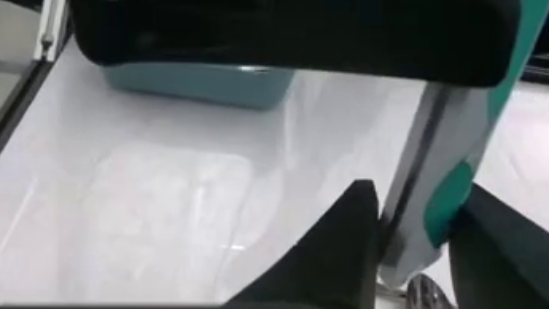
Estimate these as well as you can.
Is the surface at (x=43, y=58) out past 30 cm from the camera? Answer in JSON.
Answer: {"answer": true}
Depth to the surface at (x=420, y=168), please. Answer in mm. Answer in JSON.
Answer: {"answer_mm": 85}
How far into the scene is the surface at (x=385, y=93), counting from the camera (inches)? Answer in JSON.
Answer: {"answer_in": 24.0}
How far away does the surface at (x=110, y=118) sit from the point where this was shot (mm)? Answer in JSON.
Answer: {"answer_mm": 487}
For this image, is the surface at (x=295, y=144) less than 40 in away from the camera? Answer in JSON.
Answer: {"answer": true}
